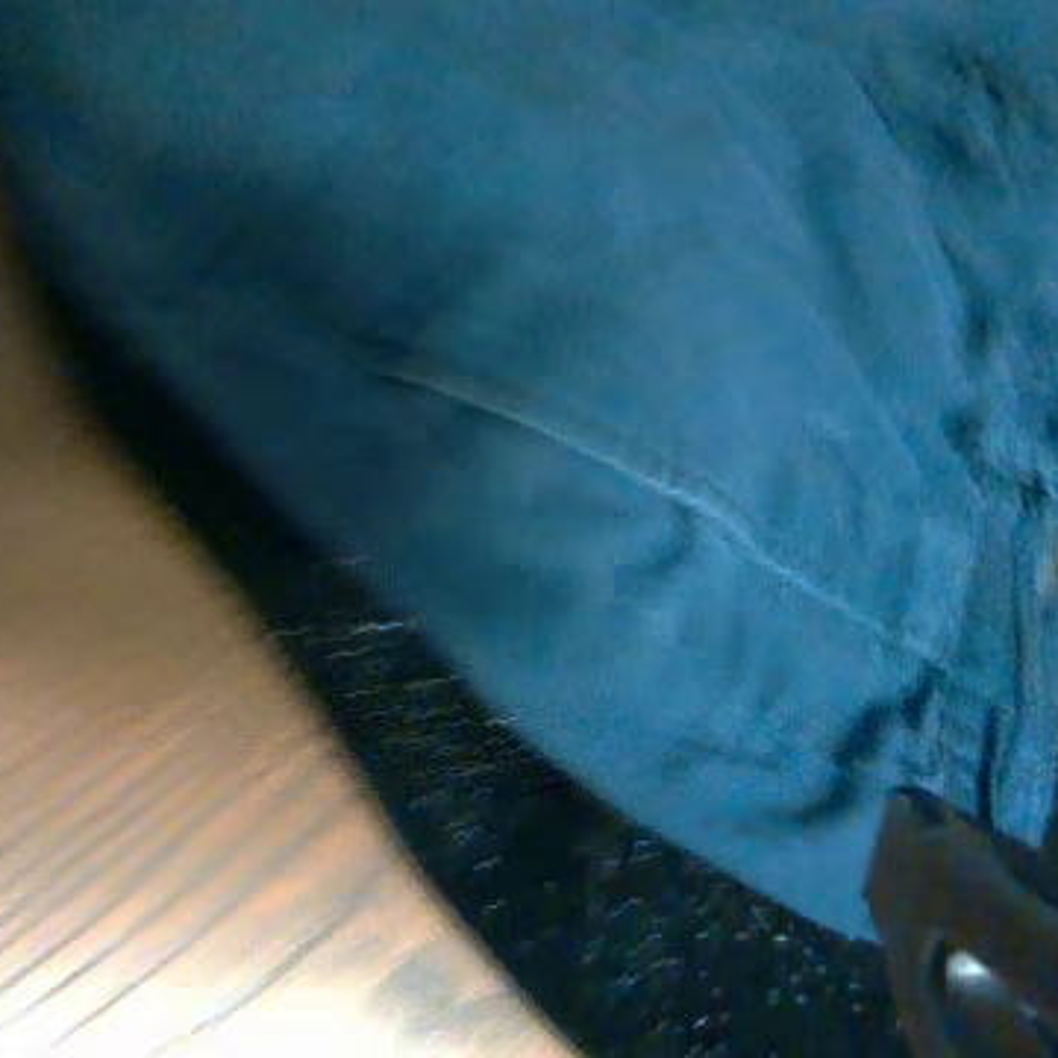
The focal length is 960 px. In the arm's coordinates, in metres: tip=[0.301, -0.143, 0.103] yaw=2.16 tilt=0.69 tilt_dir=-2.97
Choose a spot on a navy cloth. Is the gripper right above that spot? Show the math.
Navy cloth: pixel (715, 280)
Going straight down, the gripper lands at: (245, 790)
Gap right in the picture ≈ 0.100 m
Gap up in the picture ≈ 0.116 m
Picture right, in the arm's axes = (cos(yaw), sin(yaw)) = (cos(2.16), sin(2.16)) = (-0.556, 0.831)
Picture up, in the arm's axes = (-sin(yaw), cos(yaw)) = (-0.831, -0.556)
Move = gap right × picture right + gap up × picture up = 0.100 × (-0.556, 0.831) + 0.116 × (-0.831, -0.556) = (-0.152, 0.019) m
New position = tip + move = (0.301, -0.143) + (-0.152, 0.019) = (0.149, -0.124) m
Distance to move = √((-0.152)² + 0.019²) = 0.153 m
Lined up (within 0.02 m)? 0.153 ≥ 0.02, so no
